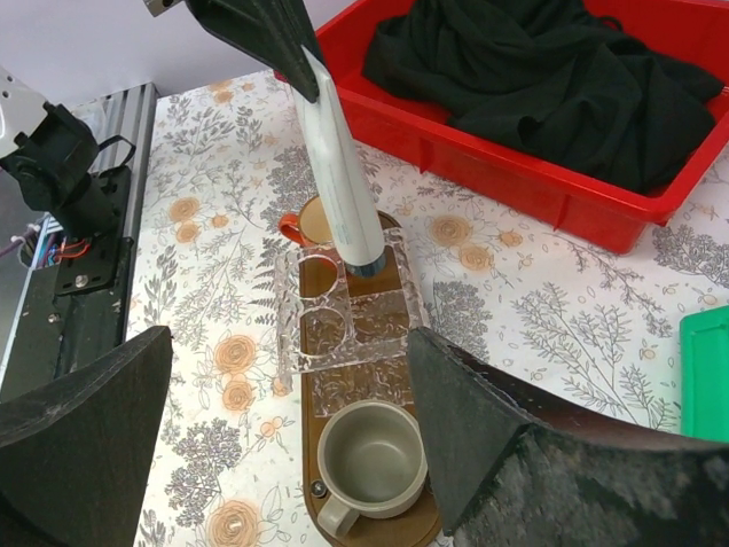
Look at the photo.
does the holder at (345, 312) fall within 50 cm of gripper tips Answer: yes
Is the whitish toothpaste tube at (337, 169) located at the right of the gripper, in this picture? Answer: yes
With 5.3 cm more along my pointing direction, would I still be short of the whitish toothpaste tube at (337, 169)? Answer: yes
